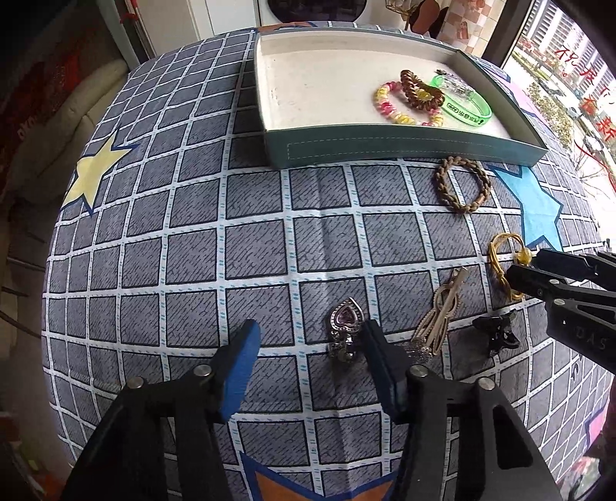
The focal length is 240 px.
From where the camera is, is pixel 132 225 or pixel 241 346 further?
pixel 132 225

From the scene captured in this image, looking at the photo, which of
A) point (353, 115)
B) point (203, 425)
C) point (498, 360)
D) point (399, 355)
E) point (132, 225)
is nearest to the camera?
point (203, 425)

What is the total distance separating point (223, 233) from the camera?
5.52 inches

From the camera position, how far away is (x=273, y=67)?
193 millimetres

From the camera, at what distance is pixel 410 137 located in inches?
5.20

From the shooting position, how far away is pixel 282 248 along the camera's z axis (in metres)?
0.14

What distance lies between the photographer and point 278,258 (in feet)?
0.45

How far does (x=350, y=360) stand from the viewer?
0.12 m

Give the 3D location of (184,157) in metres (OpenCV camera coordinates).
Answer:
(-0.101, -0.085, 0.159)

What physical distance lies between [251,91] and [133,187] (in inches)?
5.62

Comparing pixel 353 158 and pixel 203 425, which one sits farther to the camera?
pixel 353 158

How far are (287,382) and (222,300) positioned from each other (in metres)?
0.06

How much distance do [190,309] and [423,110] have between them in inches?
9.79

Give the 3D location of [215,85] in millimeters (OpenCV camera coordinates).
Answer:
(-104, -193, 190)

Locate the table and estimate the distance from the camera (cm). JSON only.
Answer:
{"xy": [239, 246], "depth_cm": 13.8}

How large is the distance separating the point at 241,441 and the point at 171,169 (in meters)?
0.20

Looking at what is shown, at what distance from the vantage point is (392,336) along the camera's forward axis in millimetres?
123

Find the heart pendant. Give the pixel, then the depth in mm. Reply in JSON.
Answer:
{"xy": [345, 321], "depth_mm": 125}

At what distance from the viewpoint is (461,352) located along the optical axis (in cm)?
11.9
